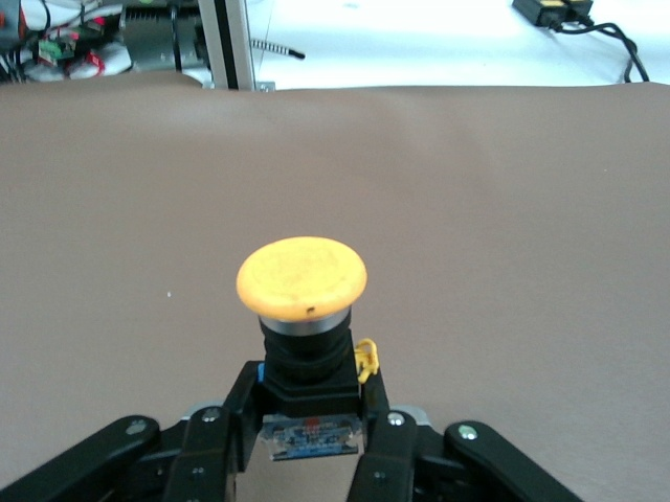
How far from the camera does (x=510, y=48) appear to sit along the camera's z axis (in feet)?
1.88

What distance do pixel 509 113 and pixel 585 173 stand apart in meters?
0.11

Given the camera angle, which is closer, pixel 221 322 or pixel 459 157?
pixel 221 322

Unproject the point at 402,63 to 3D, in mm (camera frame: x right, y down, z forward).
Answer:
(84, -251, 527)

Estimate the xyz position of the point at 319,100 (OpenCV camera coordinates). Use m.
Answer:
(-0.020, -0.167, 0.436)

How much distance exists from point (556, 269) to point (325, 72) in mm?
362

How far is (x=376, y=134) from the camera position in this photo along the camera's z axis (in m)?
0.40

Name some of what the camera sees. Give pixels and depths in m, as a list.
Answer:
- round orange cap (300, 276): 0.118 m

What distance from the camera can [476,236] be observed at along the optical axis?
0.31 meters

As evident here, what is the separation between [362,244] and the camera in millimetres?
298

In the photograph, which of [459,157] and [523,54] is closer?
[459,157]

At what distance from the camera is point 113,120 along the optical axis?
0.40m

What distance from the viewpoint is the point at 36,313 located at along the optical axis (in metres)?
0.25

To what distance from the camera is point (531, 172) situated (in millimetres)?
363

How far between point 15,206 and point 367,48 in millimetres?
455

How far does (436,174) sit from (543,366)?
7.28 inches

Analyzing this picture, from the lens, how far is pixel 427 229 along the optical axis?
310 millimetres

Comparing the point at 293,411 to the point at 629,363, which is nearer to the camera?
the point at 293,411
